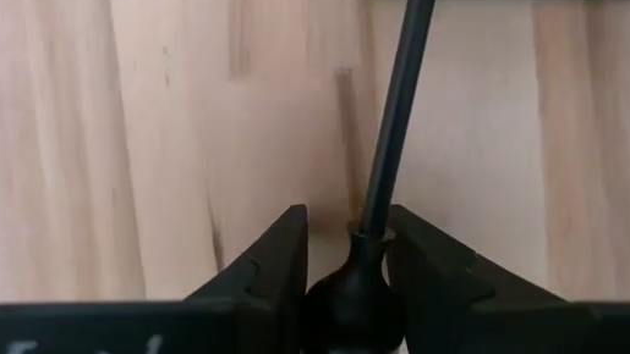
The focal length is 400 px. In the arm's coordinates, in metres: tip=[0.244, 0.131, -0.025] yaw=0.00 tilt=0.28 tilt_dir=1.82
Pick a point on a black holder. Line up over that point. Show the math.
Black holder: at (389, 142)
Spot straight below the gripper: (349, 226)
Offset right in the image ≈ 0.007 m
Offset up in the image ≈ 0.024 m
Image right, in the arm's axes = (cos(yaw), sin(yaw)) = (cos(0.00), sin(0.00)) = (1.000, 0.000)
Image up, in the arm's axes = (-sin(yaw), cos(yaw)) = (0.000, 1.000)
Move = offset right × image right + offset up × image up = 0.007 × (1.000, 0.000) + 0.024 × (0.000, 1.000) = (0.007, 0.024) m
New position = tip + move = (0.244, 0.131) + (0.007, 0.024) = (0.251, 0.155) m
Distance to move = √(0.007² + 0.024²) = 0.025 m
Lined up before moving (within 0.02 m)? 0.025 ≥ 0.02, so no
